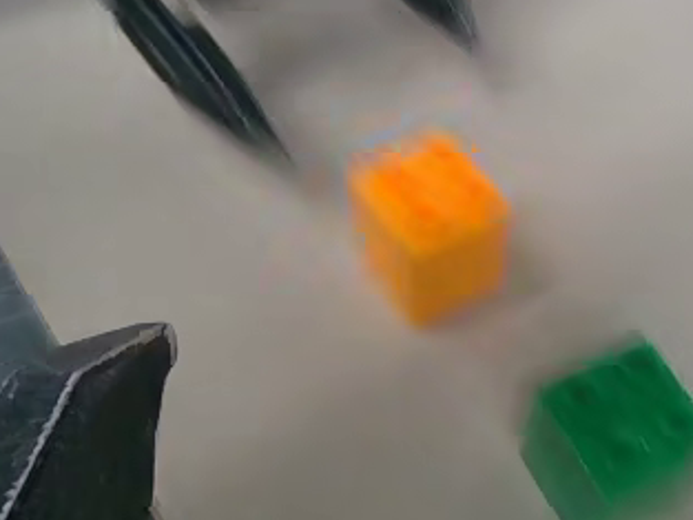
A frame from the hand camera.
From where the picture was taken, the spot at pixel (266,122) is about 11 inches away.
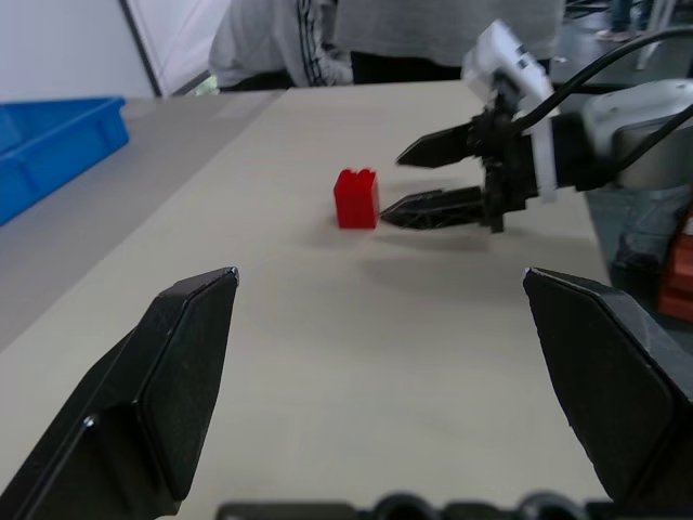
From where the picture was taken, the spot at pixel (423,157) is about 13 inches away.
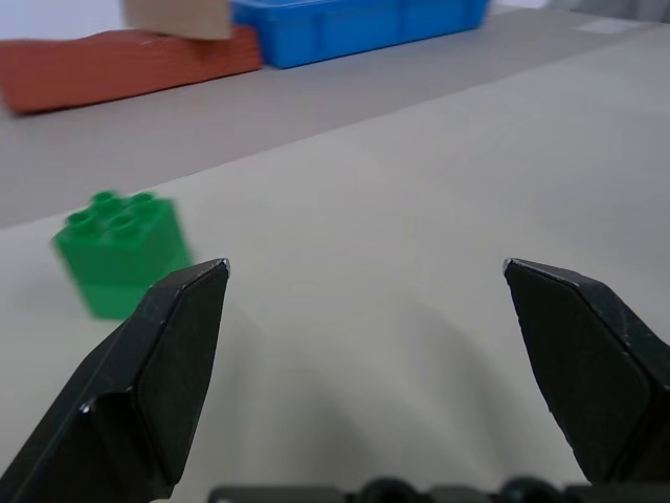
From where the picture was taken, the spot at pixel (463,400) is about 5 inches away.
